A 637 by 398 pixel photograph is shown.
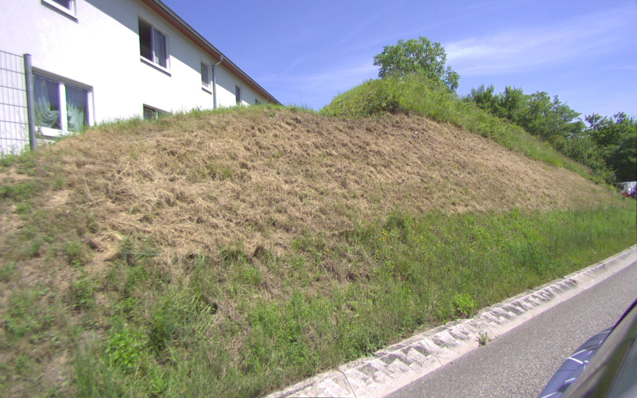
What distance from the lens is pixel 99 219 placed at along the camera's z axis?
319cm

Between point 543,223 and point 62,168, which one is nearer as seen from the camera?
point 62,168

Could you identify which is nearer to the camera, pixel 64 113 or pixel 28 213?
pixel 28 213

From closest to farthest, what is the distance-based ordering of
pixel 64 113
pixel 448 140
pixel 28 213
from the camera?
pixel 28 213 → pixel 64 113 → pixel 448 140

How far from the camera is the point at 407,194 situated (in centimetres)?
622

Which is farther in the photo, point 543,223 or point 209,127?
point 543,223

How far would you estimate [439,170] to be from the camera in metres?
8.01

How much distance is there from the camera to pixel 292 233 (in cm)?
422

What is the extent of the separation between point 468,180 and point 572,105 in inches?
2082

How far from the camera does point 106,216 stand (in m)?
3.24

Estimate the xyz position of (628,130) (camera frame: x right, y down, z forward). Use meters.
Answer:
(61.10, -12.05, 64.08)

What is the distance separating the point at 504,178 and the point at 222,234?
9388 mm

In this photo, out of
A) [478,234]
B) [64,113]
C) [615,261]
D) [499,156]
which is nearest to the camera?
[478,234]

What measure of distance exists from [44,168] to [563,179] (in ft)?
67.8

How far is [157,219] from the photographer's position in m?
3.49

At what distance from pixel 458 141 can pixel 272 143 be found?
7.50 meters

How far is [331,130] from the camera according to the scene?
7251 millimetres

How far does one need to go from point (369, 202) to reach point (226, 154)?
7.96ft

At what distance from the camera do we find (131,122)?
16.6 ft

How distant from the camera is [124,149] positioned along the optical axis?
4.32m

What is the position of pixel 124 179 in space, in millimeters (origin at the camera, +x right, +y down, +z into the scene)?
(-2184, -174, 3790)

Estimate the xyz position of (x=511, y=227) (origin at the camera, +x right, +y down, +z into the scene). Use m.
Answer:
(4.31, 0.67, 7.21)

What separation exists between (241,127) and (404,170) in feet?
11.7
